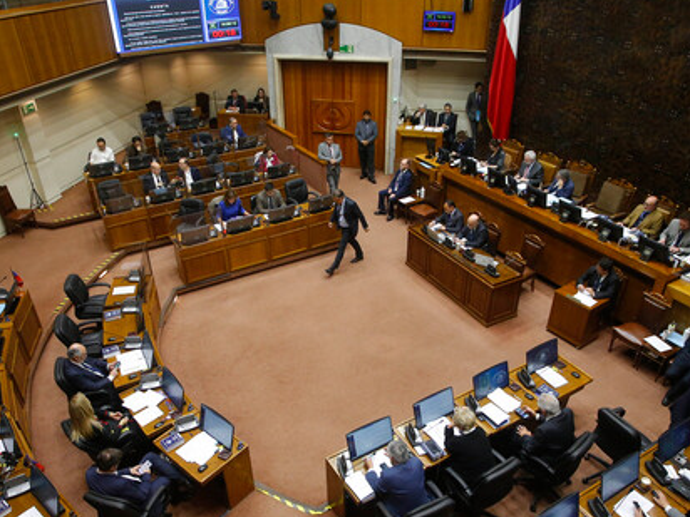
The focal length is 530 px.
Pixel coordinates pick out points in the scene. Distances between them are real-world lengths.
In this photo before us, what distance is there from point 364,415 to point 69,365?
3695 mm

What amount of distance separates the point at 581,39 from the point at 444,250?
18.5 ft

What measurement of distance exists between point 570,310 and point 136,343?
6.41m

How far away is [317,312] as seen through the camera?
9.24m

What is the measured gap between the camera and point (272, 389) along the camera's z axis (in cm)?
746

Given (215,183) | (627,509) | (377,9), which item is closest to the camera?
(627,509)

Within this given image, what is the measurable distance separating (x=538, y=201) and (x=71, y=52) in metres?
10.2

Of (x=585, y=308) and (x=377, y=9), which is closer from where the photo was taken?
(x=585, y=308)

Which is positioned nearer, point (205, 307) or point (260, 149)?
point (205, 307)

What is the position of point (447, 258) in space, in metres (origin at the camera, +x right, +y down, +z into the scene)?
(1.81, 0.02, 9.33)

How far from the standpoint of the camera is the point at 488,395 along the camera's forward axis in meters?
6.17

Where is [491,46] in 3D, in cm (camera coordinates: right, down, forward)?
(359, -517, 1330)

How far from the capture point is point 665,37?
9606 mm

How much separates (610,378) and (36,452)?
7.81 meters

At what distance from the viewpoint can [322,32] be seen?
14507mm

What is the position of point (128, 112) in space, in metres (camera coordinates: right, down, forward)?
(-6.96, -4.64, 17.33)

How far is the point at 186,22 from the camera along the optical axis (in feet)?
47.0

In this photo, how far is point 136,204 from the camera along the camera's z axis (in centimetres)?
1104

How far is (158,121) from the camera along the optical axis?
1672 centimetres

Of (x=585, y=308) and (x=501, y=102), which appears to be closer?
(x=585, y=308)

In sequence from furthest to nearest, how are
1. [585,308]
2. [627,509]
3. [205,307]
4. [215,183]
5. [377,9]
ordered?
[377,9] > [215,183] > [205,307] > [585,308] > [627,509]

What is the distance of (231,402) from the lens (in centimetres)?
721

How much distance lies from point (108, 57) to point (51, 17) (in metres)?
2.26
